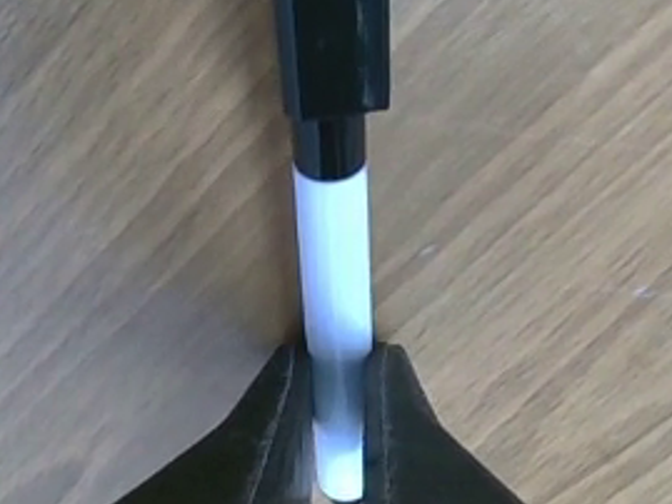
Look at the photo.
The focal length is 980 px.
[INFO] farther from viewpoint the spot at column 258, row 420 vs the spot at column 13, row 417: the spot at column 13, row 417
[INFO] the spot at column 535, row 365 depth estimate: 16.3 centimetres
[INFO] camera proximity the spot at column 380, row 36 vs the spot at column 343, row 502: the spot at column 380, row 36
[INFO] straight-line distance the spot at column 258, row 420 to the spot at column 380, row 36: 4.4 centimetres
